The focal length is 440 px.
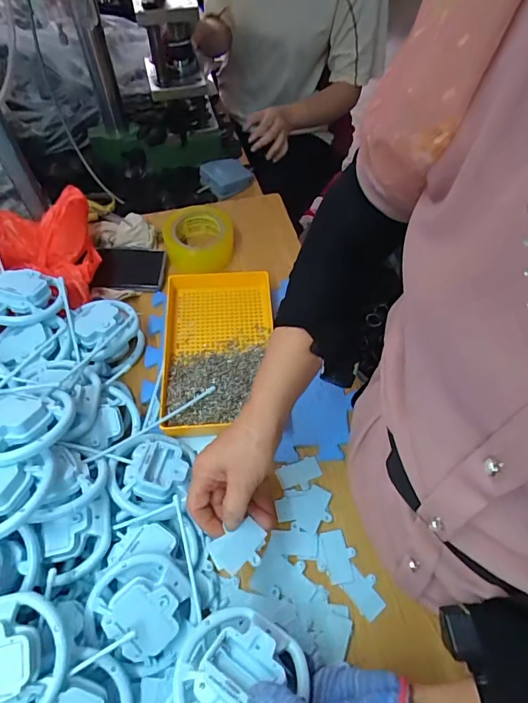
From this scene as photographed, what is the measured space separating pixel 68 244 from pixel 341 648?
63.3 centimetres

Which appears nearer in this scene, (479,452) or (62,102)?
(479,452)

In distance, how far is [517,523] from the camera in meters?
0.250

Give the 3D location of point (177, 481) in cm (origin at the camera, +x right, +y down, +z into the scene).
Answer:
(-9.5, 14.3, 48.0)

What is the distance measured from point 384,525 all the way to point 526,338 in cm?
24.7

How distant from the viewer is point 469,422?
0.253 m

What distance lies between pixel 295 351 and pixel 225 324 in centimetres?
25.8

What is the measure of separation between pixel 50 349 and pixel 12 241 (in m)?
0.252

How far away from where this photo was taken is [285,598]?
461mm

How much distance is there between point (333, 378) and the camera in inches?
18.58

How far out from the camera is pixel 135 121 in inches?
37.51

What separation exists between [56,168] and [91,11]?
1.000ft

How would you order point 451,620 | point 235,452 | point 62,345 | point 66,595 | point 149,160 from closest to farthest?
1. point 451,620
2. point 235,452
3. point 66,595
4. point 62,345
5. point 149,160

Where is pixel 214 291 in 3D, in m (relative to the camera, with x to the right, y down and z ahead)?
(-0.077, -0.092, 0.680)

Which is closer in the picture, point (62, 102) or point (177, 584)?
point (177, 584)

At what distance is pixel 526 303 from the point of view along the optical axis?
20.7 centimetres

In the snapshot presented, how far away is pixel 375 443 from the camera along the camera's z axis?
0.409 m

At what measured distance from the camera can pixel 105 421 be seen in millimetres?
525

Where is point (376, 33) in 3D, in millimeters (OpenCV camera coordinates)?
(275, -776, 1070)

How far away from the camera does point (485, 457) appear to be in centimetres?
24.9

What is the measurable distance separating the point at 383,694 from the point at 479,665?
0.069 metres

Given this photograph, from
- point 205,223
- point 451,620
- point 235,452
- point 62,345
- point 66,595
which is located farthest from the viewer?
point 205,223
